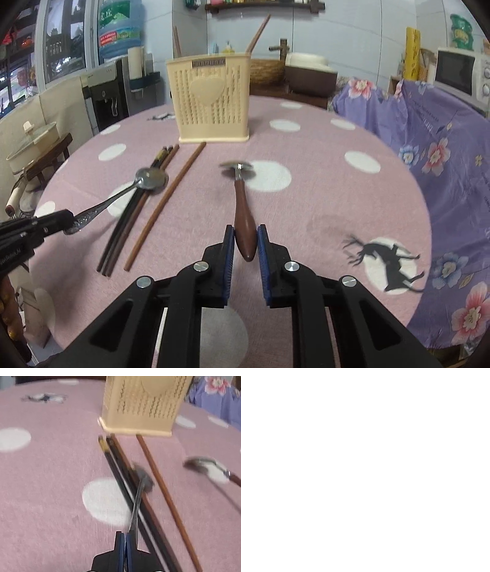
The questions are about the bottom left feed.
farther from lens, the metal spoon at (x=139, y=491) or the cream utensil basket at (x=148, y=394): the cream utensil basket
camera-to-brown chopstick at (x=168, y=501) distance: 223 millimeters
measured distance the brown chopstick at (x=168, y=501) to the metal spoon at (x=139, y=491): 34 millimeters
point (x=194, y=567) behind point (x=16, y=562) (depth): 27 millimeters
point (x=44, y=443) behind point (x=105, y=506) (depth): 73 millimeters
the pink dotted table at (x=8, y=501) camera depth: 179 millimeters
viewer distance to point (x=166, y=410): 339 millimeters
